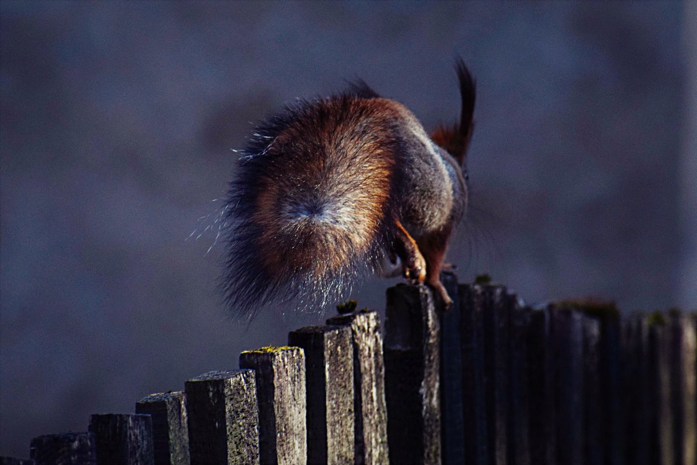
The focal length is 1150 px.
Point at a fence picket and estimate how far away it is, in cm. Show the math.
Pixel: (328, 393)
Opposite edges: (323, 326), (332, 464)
Apparent span = √((332 − 323)² + (464 − 326)²) = 138 px
Actual span ≈ 10.4 cm
Distance from the camera = focal length × actual span ÷ apparent span = 1150 × 10.4 ÷ 138 = 86.7 cm
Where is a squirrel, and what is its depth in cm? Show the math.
Pixel: (344, 199)
Opposite edges: (225, 264), (472, 128)
Apparent span = √((472 − 225)² + (264 − 128)²) = 282 px
Actual span ≈ 21.1 cm
Distance from the camera = focal length × actual span ÷ apparent span = 1150 × 21.1 ÷ 282 = 86.0 cm
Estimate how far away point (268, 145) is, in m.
0.857
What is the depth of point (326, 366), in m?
0.856
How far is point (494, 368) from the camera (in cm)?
114.4
